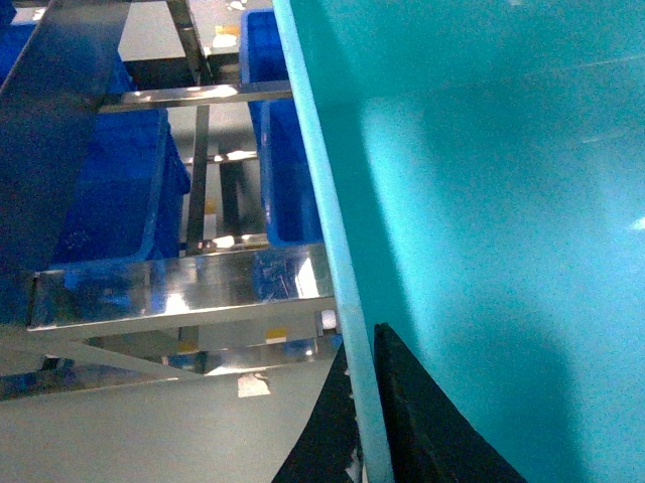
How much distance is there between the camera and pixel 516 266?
0.176 metres

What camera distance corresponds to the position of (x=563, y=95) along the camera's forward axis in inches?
7.90

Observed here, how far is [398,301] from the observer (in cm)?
16.9

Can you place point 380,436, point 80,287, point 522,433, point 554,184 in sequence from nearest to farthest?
point 380,436 < point 522,433 < point 554,184 < point 80,287

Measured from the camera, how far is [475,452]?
63 mm

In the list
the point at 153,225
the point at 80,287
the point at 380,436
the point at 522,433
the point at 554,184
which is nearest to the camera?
the point at 380,436

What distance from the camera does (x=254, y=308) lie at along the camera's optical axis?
254mm

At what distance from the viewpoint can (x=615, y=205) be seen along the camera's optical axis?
0.184m

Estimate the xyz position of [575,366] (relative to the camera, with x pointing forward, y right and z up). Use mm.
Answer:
(163, 98, -46)

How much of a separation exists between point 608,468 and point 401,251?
11.1cm

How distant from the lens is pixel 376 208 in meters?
0.182

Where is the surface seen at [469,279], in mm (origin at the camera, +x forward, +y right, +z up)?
(173, 59, -12)

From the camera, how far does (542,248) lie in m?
0.178

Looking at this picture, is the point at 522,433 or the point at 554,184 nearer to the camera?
the point at 522,433

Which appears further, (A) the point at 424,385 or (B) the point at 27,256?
(B) the point at 27,256

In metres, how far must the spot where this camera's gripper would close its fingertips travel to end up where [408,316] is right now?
0.071

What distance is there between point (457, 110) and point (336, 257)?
0.149 m

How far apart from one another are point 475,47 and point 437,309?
11.7 centimetres

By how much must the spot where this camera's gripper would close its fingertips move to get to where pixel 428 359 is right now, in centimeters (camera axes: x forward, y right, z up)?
(6.1, 3.0, -2.0)

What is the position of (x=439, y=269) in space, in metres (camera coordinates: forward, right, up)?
(0.174, 0.047, -0.008)

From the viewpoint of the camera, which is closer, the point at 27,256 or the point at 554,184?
the point at 554,184

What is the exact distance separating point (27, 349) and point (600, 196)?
330 mm

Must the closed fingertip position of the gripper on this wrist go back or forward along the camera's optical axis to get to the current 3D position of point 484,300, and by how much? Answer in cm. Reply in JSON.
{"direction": "forward", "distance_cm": 7.0}

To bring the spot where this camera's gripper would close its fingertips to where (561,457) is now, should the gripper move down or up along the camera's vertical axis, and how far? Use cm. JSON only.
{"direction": "down", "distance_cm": 5.5}

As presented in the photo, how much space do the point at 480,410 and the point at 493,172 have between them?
0.342ft

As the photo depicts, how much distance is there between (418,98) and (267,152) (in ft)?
1.533

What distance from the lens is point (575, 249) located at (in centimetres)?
17.8
